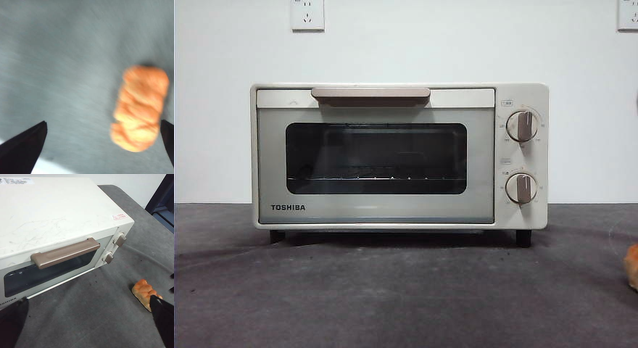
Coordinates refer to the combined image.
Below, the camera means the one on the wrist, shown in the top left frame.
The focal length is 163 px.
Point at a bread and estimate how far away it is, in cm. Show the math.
Position in the image: (140, 106)
Opposite edges: (130, 150), (148, 66)
Span in pixels = √((148 - 130)² + (150 - 66)²) = 86 px
Physical span ≈ 11.5 cm
Distance = focal length × physical span / span in pixels = 163 × 11.5 / 86 = 21.8 cm
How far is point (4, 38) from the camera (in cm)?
32.7
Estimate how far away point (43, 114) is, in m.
0.29
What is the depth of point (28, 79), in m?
0.30
